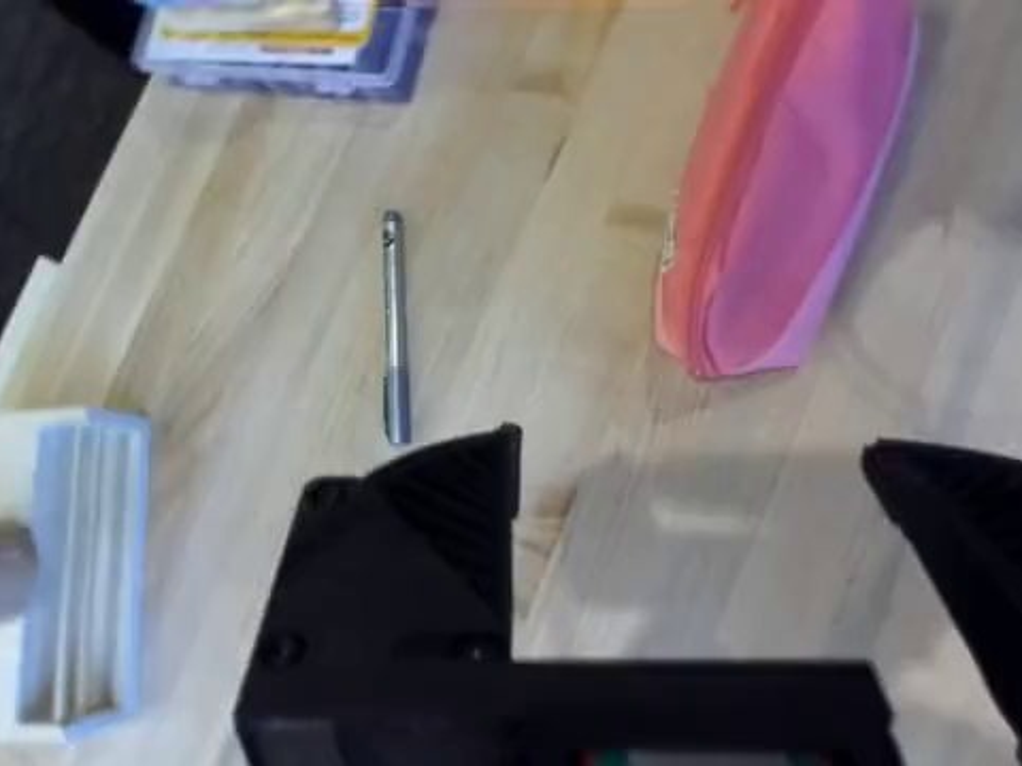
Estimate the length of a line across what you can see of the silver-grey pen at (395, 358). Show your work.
Physical size ~ 14.2 cm
Opposite edges: (394, 211), (397, 443)
Size in pixels = sqrt((397 - 394)**2 + (443 - 211)**2) = 232 px
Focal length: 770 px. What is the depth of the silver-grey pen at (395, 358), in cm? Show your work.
Depth = focal length * physical size / size in pixels = 770 * 14.2 / 232 = 47.1 cm
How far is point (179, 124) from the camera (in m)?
0.543
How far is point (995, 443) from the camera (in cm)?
36.5
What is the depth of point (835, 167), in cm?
35.4
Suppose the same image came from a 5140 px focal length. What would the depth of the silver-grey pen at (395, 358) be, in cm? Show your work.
Depth = focal length * physical size / size in pixels = 5140 * 14.2 / 232 = 314.6 cm
